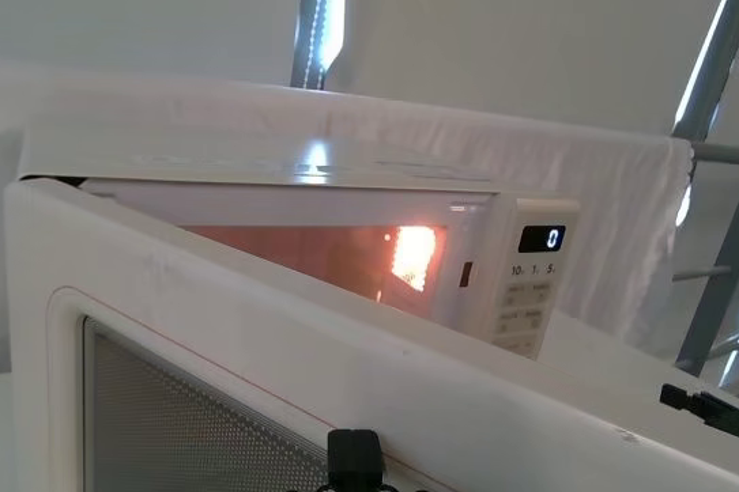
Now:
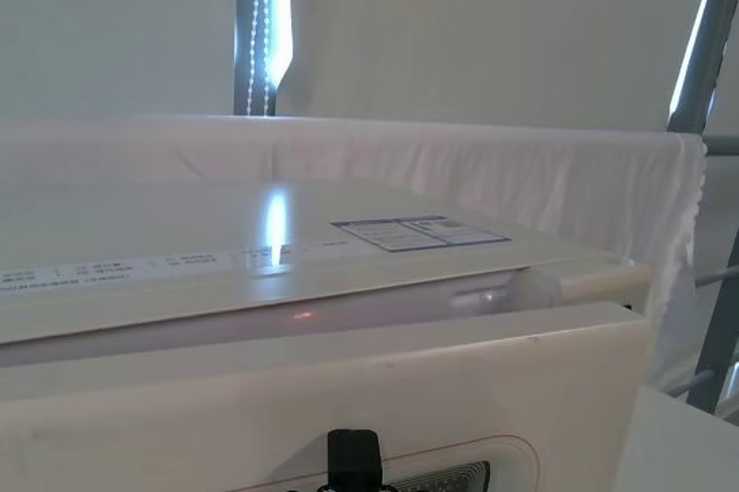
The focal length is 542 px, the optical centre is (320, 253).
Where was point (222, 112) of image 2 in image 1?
[283, 85]
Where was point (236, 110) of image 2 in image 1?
[293, 85]
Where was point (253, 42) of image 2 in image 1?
[314, 32]
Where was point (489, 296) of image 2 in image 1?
[473, 208]
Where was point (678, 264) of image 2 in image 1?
[659, 253]
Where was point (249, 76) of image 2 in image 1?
[307, 59]
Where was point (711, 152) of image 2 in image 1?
[699, 157]
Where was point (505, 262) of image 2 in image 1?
[485, 189]
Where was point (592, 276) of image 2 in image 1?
[537, 200]
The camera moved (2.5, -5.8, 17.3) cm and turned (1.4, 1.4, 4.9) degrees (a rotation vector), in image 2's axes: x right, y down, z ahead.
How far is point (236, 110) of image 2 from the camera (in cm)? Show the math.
In image 1: (293, 85)
Lens distortion: small
Without the rotation = (293, 85) rotated by (-1.4, -1.4, -4.9) degrees = (266, 103)
Parallax in x = 266 - 236 = 30 px
Pixels from centre = 266 - 320 = -54 px
Depth = (focal length * move right - pixels from centre * move ahead) / parallax = (542 * 2.5 - (-54) * 17.3) / 30 = (1355 - (-934.2)) / 30 = 2289.2 / 30 = 76.3 cm
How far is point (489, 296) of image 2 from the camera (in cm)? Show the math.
In image 1: (473, 208)
Lens distortion: small
Without the rotation = (473, 208) rotated by (-1.4, -1.4, -4.9) degrees = (455, 209)
Parallax in y = 209 - 296 = -87 px
Pixels from centre = 209 - 253 = -44 px
Depth = (focal length * move down - pixels from centre * move ahead) / parallax = (542 * (-5.8) - (-44) * 17.3) / (-87) = (-3143.6 - (-761.2)) / (-87) = -2382.4 / (-87) = 27.4 cm
